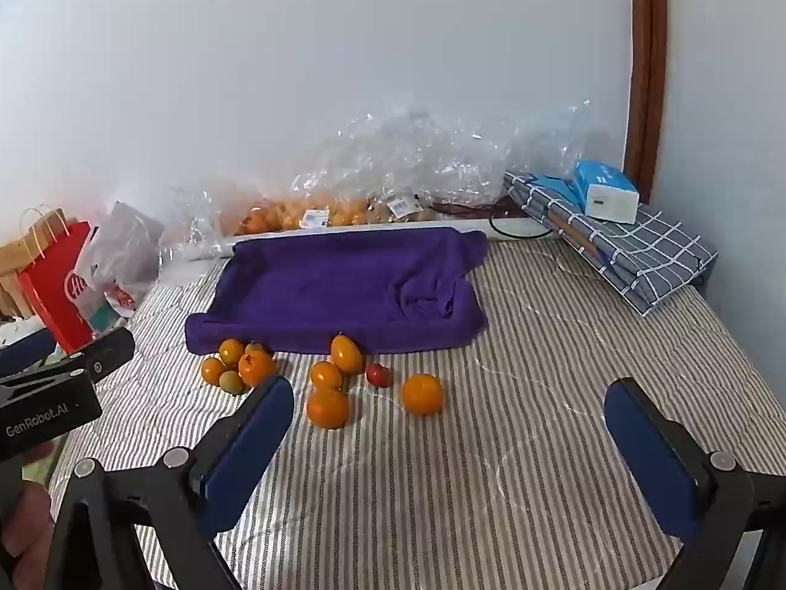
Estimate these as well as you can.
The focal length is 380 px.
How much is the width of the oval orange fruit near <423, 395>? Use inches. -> roughly 1.5 inches
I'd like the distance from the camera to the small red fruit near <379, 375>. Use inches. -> The small red fruit near <379, 375> sits about 14.3 inches away.
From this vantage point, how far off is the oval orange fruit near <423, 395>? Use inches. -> 13.1 inches.
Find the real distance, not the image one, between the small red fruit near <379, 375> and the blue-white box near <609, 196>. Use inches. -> Looks like 16.7 inches.
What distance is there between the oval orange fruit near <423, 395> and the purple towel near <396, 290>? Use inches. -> It comes to 7.1 inches.
